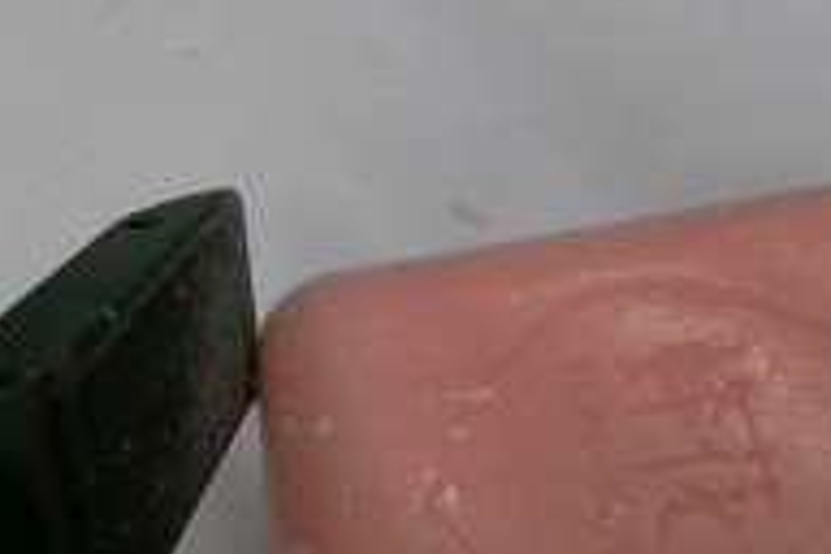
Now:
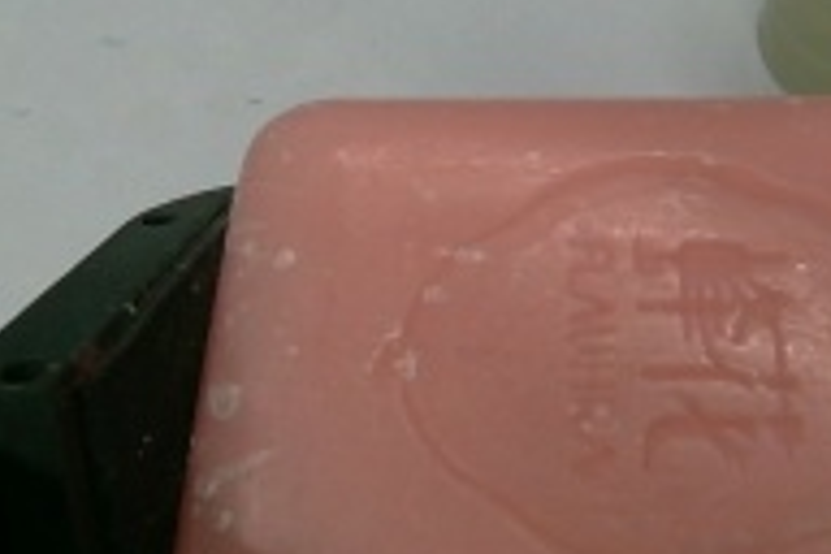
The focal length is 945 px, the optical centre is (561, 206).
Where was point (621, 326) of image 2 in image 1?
moved
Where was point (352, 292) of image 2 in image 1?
moved
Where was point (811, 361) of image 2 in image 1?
moved
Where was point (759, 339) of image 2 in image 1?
moved
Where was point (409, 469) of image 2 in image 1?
moved
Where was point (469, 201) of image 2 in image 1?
moved
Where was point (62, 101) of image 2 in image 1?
hidden
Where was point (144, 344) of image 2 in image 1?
on the gripper
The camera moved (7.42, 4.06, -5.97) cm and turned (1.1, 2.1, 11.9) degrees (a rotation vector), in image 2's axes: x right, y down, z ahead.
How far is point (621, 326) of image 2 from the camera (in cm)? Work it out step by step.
Same point in image 1: it moved, so can't triangulate
Depth ≈ 7.1 cm
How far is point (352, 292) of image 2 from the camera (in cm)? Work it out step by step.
Same point in image 1: it moved, so can't triangulate
Depth ≈ 7.3 cm
